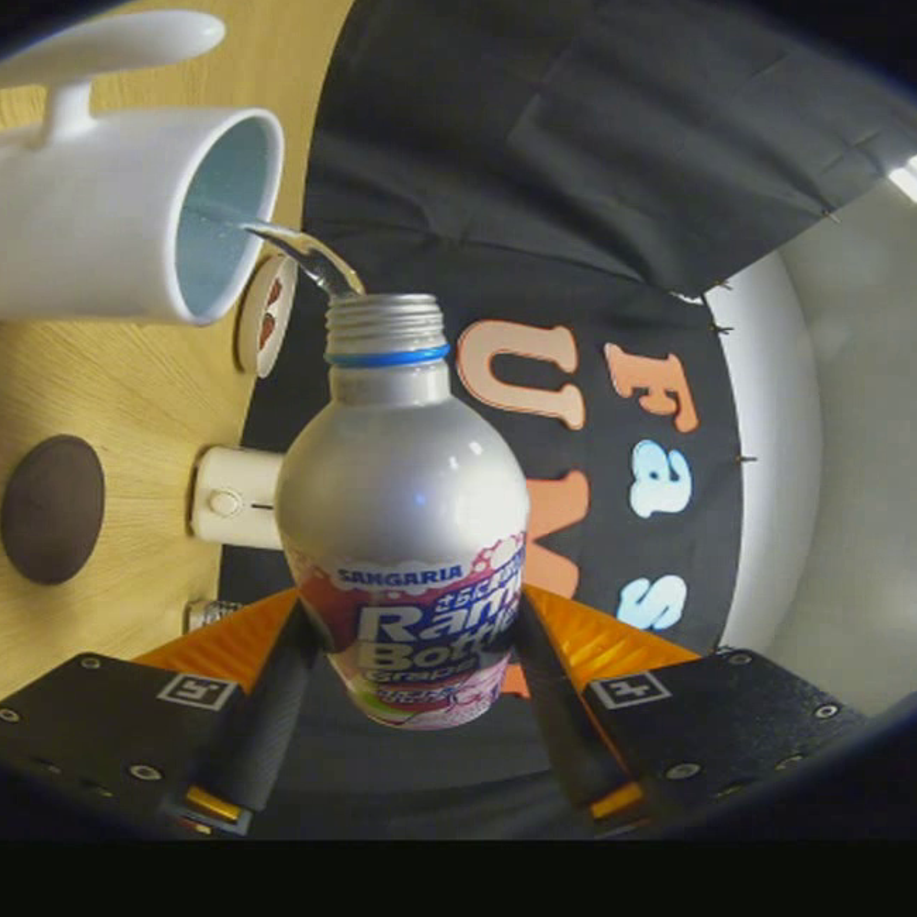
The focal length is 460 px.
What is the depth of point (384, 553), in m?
0.092
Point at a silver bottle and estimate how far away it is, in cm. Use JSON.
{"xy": [399, 477], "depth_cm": 9.2}
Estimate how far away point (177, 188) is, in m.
0.067
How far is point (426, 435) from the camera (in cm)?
9.7
